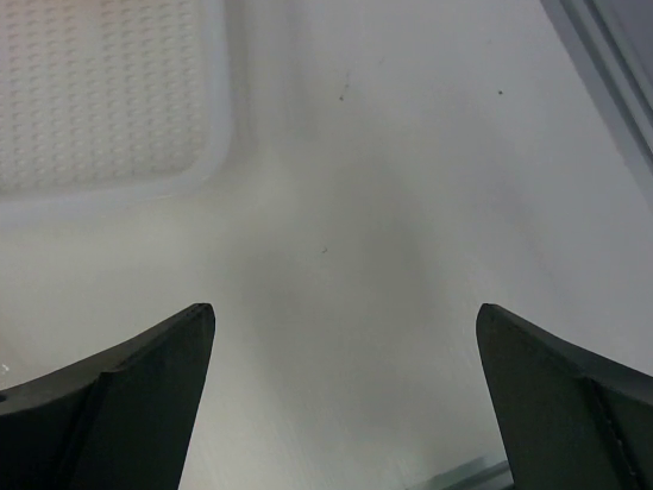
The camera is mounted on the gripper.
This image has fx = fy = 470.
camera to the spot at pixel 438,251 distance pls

Approximately 347 millimeters.

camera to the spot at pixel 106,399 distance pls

Approximately 86 millimeters.

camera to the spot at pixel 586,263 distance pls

Approximately 338 millimeters.

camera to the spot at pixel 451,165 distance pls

Approximately 354 millimeters.

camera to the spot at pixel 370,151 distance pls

Approximately 360 millimeters.

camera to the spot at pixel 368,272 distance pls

Approximately 350 millimeters.

